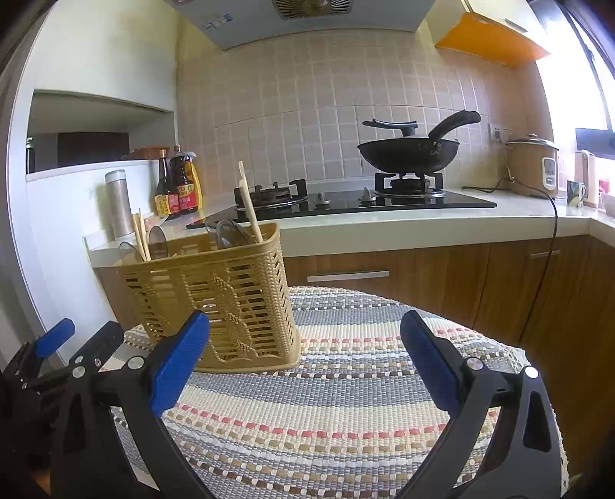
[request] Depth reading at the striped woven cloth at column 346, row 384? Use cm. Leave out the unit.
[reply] 20.5
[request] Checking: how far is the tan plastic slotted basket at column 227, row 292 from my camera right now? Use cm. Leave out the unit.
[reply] 20.0
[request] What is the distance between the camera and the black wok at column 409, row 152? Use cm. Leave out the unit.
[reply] 50.7
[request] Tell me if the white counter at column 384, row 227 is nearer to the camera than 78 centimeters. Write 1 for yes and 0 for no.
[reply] 1
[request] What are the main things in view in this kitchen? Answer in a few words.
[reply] Basket of utensils, bottles, stove, wok, rice cooker, woven cloth, cabinets
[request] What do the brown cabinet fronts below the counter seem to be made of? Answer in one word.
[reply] Wood
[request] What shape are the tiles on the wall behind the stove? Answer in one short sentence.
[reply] The tiles are square.
